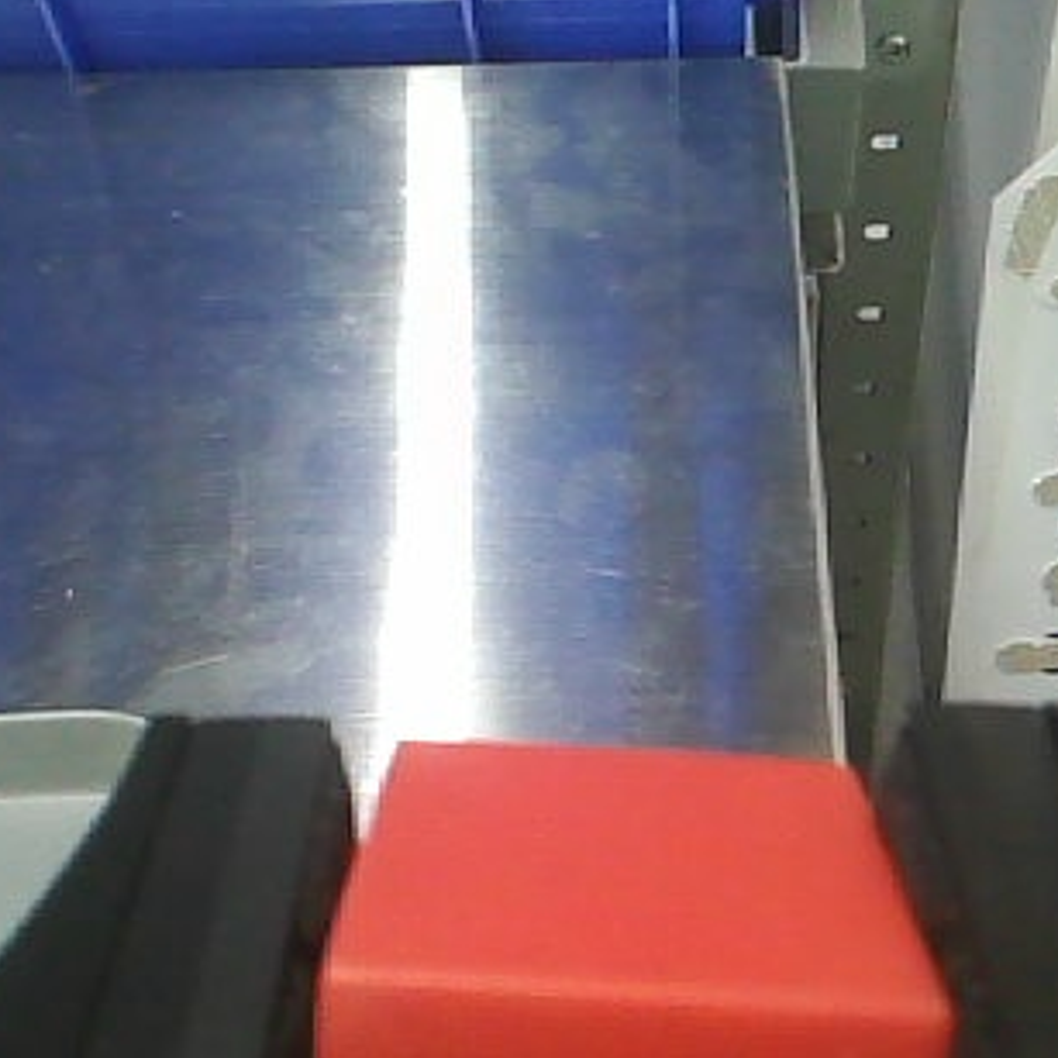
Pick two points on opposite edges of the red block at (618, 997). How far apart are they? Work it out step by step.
Actual span ≈ 3.2 cm
Edges: (322, 997), (945, 997)
Apparent span = 945 - 322 = 623 px
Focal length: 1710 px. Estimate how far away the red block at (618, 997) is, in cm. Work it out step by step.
Depth = focal length × actual span / apparent span = 1710 × 3.2 / 623 = 8.8 cm
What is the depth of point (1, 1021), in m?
0.080
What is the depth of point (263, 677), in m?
0.385
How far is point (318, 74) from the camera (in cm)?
56.2
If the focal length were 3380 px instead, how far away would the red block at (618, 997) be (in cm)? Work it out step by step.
Depth = focal length × actual span / apparent span = 3380 × 3.2 / 623 = 17.4 cm
